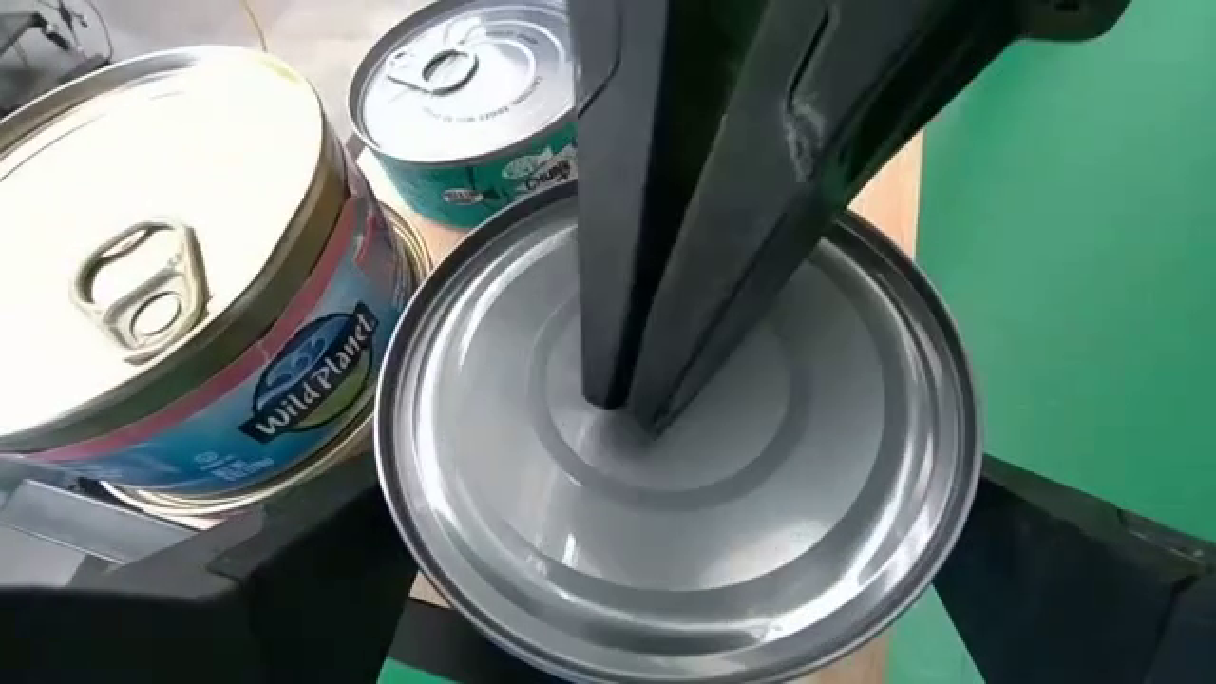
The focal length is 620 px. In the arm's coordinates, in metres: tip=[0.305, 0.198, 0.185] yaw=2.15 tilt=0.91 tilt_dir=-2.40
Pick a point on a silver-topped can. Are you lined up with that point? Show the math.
Silver-topped can: at (664, 474)
Where the gripper would land if lowered straight down: (670, 455)
Error right in the picture ≈ 0.003 m
Error up in the picture ≈ -0.014 m
Picture right, in the arm's axes = (cos(yaw), sin(yaw)) = (cos(2.15), sin(2.15)) = (-0.547, 0.837)
Picture up, in the arm's axes = (-sin(yaw), cos(yaw)) = (-0.837, -0.547)
Move = error right × picture right + error up × picture up = 0.003 × (-0.547, 0.837) + (-0.014) × (-0.837, -0.547) = (0.010, 0.010) m
Goal = tip + move = (0.305, 0.198) + (0.010, 0.010) = (0.315, 0.208) m
Length of the move = √(0.010² + 0.010²) = 0.014 m
Lined up (within 0.02 m)? 0.014 < 0.02, so yes
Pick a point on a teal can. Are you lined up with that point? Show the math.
Teal can: at (466, 114)
Where the gripper would land if lowered straight down: (670, 455)
Error right in the picture ≈ -0.057 m
Error up in the picture ≈ 0.116 m
Picture right, in the arm's axes = (cos(yaw), sin(yaw)) = (cos(2.15), sin(2.15)) = (-0.547, 0.837)
Picture up, in the arm's axes = (-sin(yaw), cos(yaw)) = (-0.837, -0.547)
Move = error right × picture right + error up × picture up = -0.057 × (-0.547, 0.837) + 0.116 × (-0.837, -0.547) = (-0.066, -0.111) m
Goal = tip + move = (0.305, 0.198) + (-0.066, -0.111) = (0.239, 0.087) m
Length of the move = √((-0.066)² + (-0.111)²) = 0.129 m
Lined up (within 0.02 m)? 0.129 ≥ 0.02, so no
